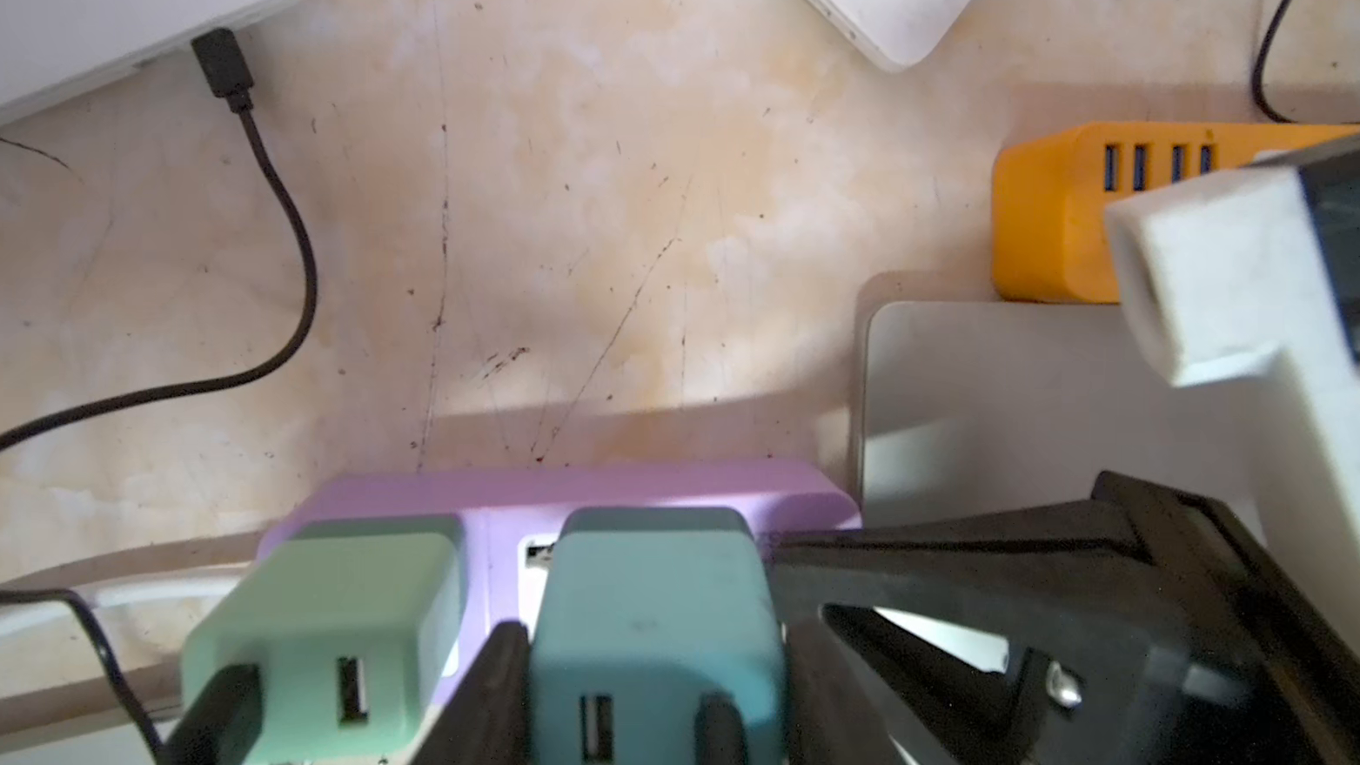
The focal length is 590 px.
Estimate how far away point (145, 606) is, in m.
0.171
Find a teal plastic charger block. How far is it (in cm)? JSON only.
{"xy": [345, 614], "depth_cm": 10.6}
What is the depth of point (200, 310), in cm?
16.9
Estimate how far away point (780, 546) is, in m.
0.155
